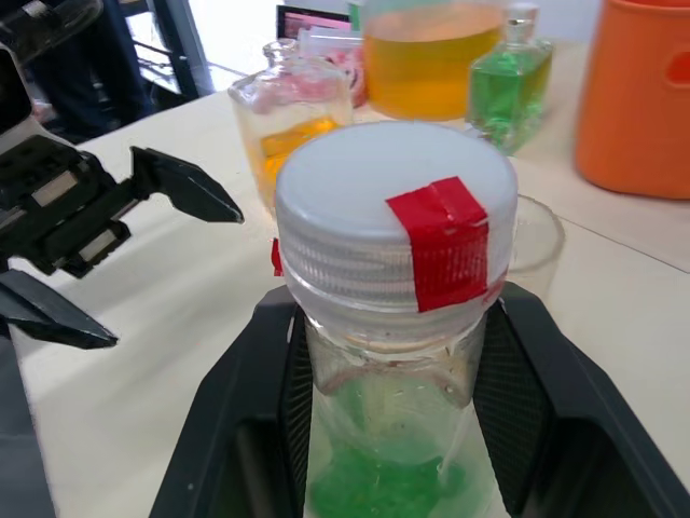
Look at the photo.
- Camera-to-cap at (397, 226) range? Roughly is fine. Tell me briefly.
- Looks like 6 cm.
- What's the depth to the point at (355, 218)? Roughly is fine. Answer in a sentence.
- The depth is 6 cm.
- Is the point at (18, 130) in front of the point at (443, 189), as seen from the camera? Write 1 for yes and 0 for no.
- 0
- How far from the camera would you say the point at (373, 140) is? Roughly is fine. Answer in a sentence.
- It's roughly 7 cm from the lens.
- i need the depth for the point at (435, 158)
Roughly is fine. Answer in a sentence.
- I'd say 7 cm.
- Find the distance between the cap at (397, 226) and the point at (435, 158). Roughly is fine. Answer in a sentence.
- My estimate is 2 cm.
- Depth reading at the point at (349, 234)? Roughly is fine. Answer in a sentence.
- The depth is 6 cm.
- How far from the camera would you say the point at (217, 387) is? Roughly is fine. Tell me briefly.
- Somewhere near 6 cm.
